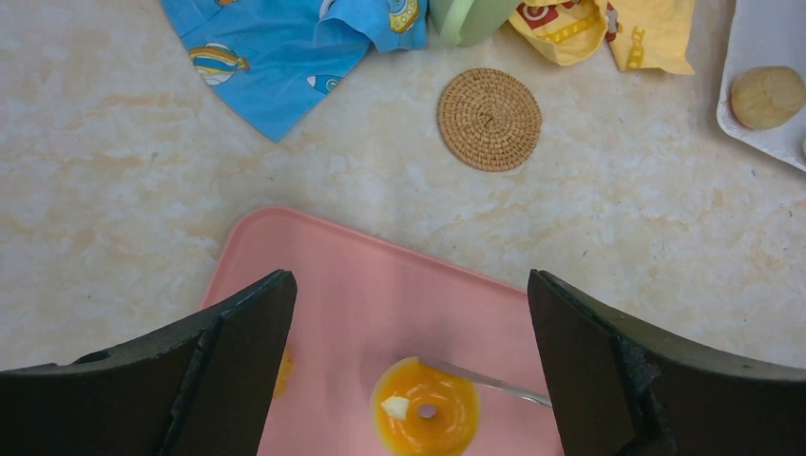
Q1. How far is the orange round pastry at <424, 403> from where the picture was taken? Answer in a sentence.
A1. The estimated depth of the orange round pastry at <424, 403> from the camera is 25.4 cm.

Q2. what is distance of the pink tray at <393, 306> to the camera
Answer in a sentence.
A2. From the viewpoint of this photo, the pink tray at <393, 306> is 32.6 cm away.

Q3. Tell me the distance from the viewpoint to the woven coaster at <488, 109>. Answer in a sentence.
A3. The distance from the camera to the woven coaster at <488, 109> is 37.1 cm.

